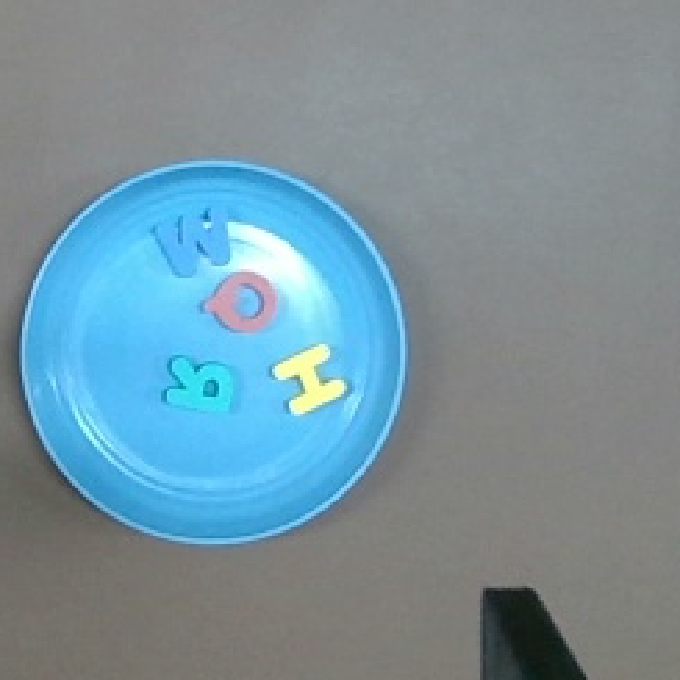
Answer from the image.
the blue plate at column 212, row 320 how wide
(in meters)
About 0.197 meters, judging by the image.
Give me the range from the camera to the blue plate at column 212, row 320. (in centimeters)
The depth is 57.0 centimeters.
